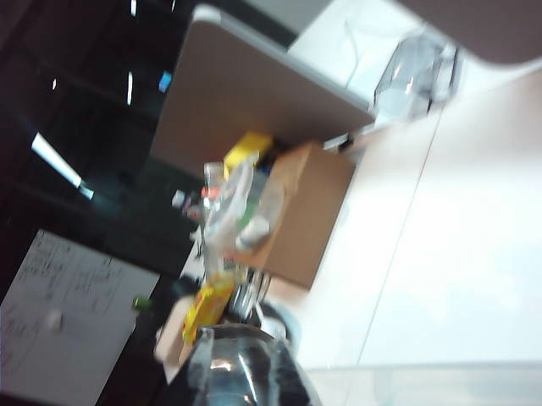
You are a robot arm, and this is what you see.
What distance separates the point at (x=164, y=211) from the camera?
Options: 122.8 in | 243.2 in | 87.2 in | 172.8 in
122.8 in
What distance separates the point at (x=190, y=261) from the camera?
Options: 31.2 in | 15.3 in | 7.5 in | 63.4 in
63.4 in
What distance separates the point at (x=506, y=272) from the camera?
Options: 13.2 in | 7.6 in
13.2 in
